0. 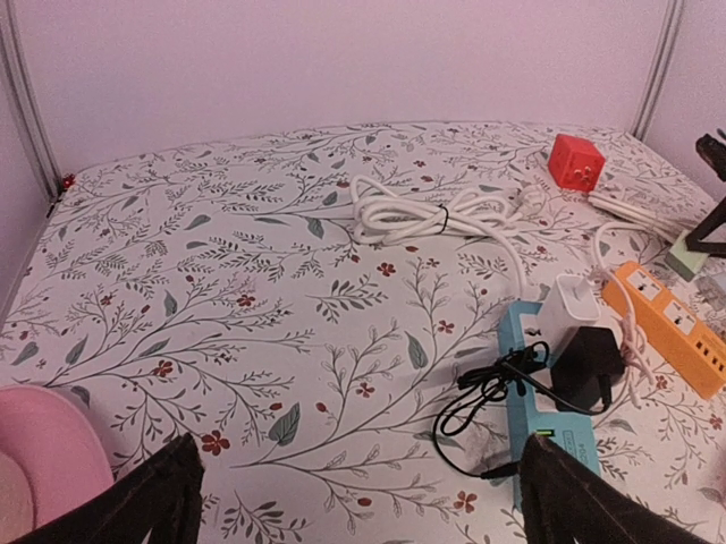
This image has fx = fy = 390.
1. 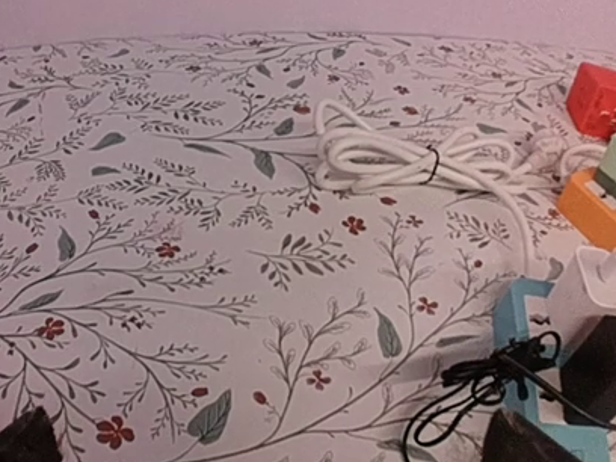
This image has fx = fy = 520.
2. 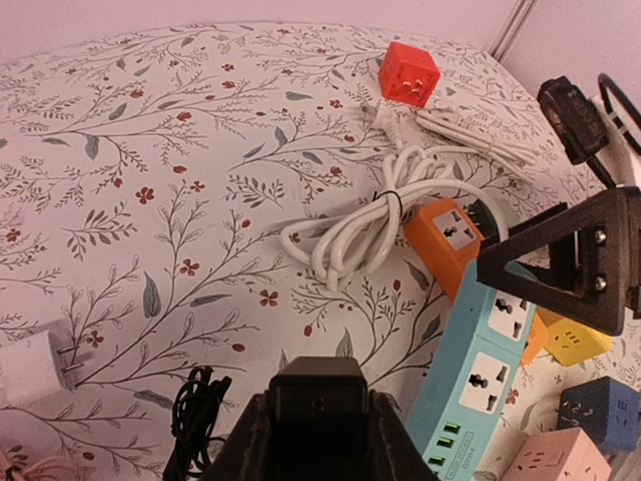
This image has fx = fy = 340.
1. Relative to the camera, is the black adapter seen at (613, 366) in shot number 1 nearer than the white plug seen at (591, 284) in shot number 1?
yep
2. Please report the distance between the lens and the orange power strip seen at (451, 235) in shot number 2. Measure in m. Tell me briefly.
Depth: 0.269 m.
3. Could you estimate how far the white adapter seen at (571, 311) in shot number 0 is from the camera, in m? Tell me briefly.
0.225 m or so.
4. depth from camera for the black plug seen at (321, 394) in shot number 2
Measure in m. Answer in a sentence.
The black plug seen at (321, 394) in shot number 2 sits about 0.081 m away.
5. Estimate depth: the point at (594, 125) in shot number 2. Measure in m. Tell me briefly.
Approximately 0.144 m.
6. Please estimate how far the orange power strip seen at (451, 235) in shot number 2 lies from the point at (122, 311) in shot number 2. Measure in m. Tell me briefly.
Estimated: 0.259 m.
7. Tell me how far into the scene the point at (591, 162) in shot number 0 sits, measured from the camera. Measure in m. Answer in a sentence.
It's 0.451 m away.
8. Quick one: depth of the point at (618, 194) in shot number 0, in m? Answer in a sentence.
The point at (618, 194) in shot number 0 sits about 0.492 m away.
